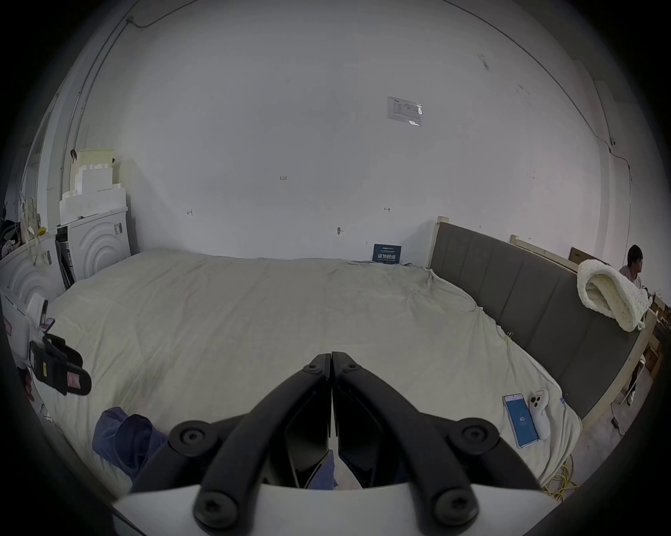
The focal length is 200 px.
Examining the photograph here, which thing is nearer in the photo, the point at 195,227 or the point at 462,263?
the point at 462,263

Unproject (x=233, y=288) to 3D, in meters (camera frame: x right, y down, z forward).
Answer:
(-0.396, 0.078, 0.703)

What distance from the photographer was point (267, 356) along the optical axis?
0.42m

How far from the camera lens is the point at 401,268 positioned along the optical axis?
3.434ft

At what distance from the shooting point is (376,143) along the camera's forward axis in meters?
0.96

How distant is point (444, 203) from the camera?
1.09 metres

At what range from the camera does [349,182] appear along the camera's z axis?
103.6 cm

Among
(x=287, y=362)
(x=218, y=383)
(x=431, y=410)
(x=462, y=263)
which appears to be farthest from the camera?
(x=462, y=263)

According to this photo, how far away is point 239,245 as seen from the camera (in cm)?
112.0

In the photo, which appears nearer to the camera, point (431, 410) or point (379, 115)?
point (431, 410)

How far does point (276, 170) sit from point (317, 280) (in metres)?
0.66

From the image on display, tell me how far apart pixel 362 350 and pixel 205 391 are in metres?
0.38

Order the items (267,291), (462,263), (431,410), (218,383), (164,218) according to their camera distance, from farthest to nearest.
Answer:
1. (164,218)
2. (462,263)
3. (267,291)
4. (218,383)
5. (431,410)

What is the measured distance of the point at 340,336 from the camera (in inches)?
20.38

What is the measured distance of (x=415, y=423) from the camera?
0.05 meters

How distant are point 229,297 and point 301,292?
268 millimetres

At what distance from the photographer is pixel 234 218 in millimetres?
1062

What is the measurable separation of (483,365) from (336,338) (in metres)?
0.41

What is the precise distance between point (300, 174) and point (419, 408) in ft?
3.67

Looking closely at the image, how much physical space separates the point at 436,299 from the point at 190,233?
1.45 meters

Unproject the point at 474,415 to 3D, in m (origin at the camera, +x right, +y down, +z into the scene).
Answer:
(0.289, 0.306, 0.271)

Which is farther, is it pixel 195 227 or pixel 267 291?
pixel 195 227

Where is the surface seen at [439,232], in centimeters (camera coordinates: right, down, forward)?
(60.0, -21.0, 103.7)
